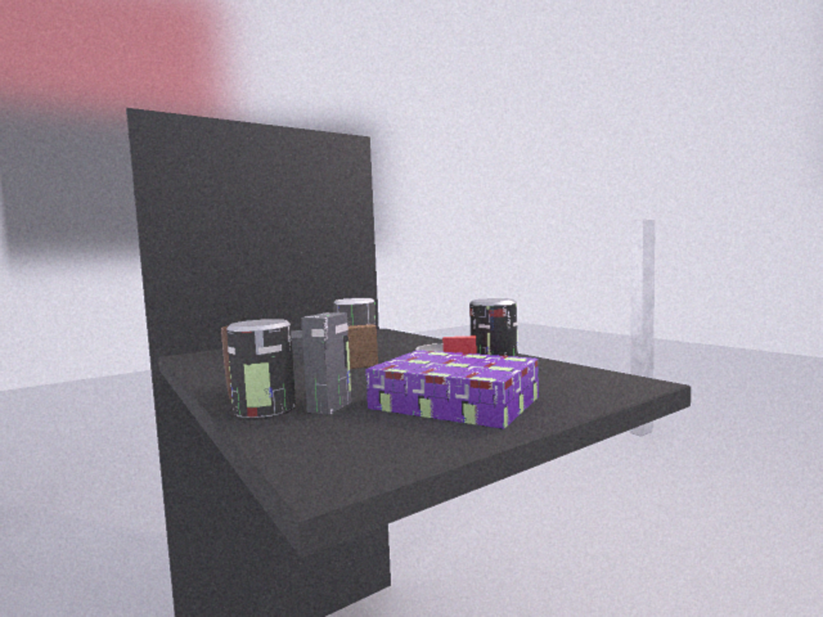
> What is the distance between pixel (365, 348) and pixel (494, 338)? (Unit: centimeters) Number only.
22.0
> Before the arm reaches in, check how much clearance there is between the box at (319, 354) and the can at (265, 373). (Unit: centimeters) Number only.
2.0
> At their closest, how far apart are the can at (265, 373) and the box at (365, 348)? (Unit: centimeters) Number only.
18.8
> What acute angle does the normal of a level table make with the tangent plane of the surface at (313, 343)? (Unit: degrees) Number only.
0
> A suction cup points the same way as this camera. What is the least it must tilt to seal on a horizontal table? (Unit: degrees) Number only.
84
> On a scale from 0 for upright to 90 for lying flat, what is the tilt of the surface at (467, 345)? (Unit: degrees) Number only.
1
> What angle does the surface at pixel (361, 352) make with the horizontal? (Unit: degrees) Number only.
90
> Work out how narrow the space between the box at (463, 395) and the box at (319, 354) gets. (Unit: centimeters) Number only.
3.2
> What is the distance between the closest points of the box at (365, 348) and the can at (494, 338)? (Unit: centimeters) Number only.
15.9
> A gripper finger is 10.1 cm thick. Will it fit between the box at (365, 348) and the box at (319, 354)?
yes
